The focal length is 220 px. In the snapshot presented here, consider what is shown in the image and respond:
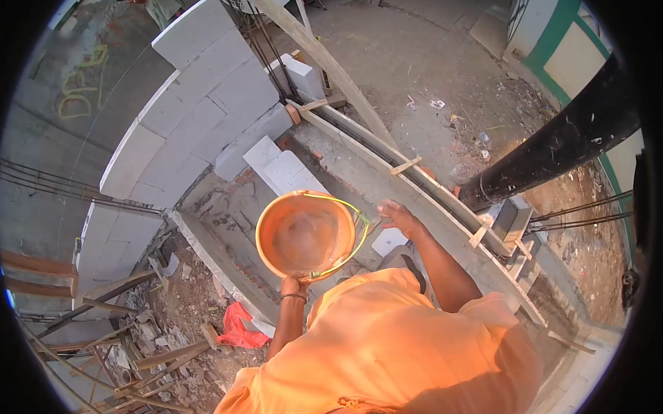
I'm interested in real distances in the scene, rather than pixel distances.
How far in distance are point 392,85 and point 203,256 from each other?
1831 mm

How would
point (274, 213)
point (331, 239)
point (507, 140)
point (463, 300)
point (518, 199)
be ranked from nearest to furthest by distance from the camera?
point (463, 300) → point (274, 213) → point (331, 239) → point (518, 199) → point (507, 140)

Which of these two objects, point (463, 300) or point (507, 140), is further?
point (507, 140)

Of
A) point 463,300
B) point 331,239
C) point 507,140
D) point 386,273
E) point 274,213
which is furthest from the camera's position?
point 507,140

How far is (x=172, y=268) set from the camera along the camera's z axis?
120.1 centimetres

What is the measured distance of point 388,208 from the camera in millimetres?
554

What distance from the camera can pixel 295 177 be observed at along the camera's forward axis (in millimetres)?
1204

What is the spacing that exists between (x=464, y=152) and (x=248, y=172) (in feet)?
4.980

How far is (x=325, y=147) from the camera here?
127.2cm

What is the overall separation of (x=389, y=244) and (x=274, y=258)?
0.789 meters

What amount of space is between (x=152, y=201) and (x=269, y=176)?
798 millimetres

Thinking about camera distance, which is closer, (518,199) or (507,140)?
(518,199)

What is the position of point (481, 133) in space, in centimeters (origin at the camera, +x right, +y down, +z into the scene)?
(114.4, -54.9, 125.5)

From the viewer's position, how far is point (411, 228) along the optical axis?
1.694 feet

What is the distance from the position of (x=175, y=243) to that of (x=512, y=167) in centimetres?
201.0

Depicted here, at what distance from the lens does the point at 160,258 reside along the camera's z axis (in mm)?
1268

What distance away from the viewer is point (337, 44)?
1614mm

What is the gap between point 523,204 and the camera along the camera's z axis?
0.975 metres

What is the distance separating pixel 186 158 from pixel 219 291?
2.670 ft

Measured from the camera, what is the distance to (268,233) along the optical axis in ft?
2.153

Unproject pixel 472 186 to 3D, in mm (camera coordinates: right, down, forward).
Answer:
(808, -113, 1032)

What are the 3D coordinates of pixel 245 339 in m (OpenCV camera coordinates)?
(-0.491, 0.776, 1.001)

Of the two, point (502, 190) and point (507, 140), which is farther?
point (507, 140)
